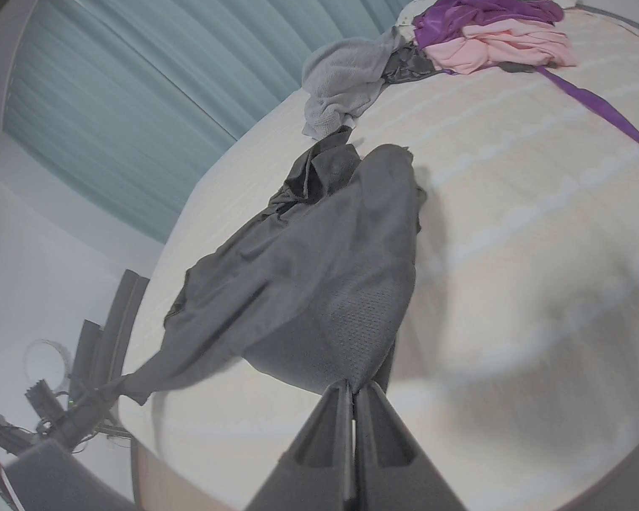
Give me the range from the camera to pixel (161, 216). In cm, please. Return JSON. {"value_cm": 202.9}
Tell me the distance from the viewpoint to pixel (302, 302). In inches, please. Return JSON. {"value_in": 7.3}
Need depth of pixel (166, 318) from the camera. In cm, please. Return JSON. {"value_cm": 40.8}
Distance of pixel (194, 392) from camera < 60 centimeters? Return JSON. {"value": true}
